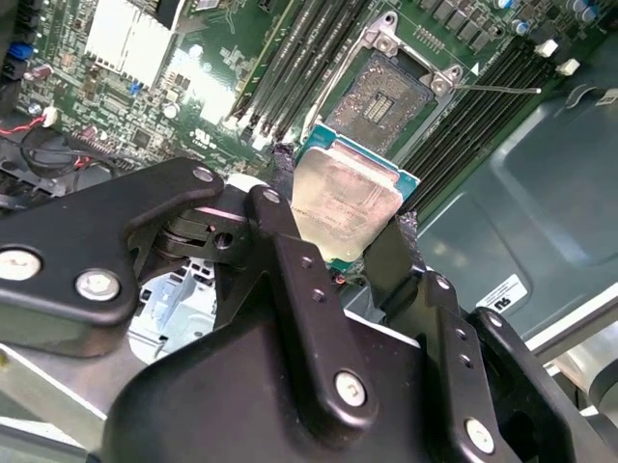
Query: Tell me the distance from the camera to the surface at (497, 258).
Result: About 9.1 inches
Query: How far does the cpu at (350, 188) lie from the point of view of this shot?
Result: About 5.6 inches
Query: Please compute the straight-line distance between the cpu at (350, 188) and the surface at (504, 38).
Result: About 7.0 inches
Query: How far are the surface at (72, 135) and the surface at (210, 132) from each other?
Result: About 4.0 inches
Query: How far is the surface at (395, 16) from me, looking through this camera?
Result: About 9.1 inches
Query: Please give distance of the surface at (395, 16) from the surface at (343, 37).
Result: About 1.3 inches
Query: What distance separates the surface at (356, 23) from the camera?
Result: About 9.2 inches
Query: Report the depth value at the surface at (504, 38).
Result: About 9.4 inches
